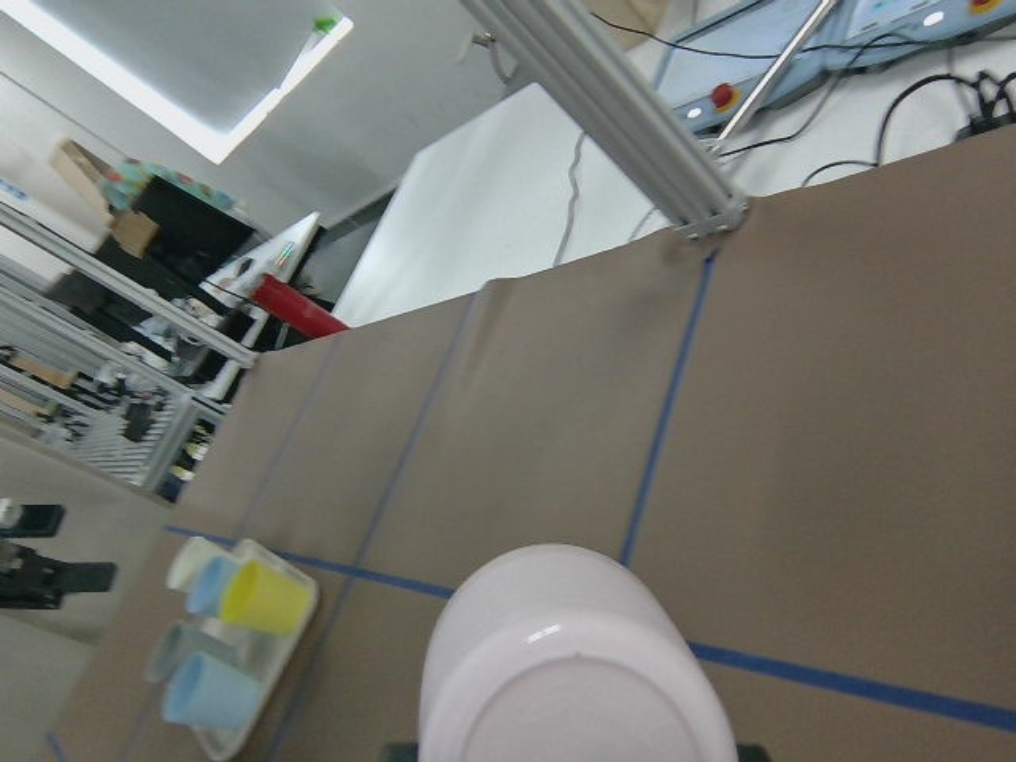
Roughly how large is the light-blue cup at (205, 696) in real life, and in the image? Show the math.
Physical size ≈ 9.7 cm
Edges: (170, 680), (251, 717)
Apparent size = √((251 − 170)² + (717 − 680)²) = 89 px
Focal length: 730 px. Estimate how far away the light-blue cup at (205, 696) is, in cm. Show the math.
Depth = focal length × physical size / apparent size = 730 × 9.7 / 89 = 79.6 cm
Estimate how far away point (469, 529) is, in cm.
71.9
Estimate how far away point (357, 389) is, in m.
1.065
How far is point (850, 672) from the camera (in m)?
0.413
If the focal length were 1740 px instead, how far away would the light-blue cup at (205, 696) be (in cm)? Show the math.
Depth = focal length × physical size / apparent size = 1740 × 9.7 / 89 = 189.6 cm
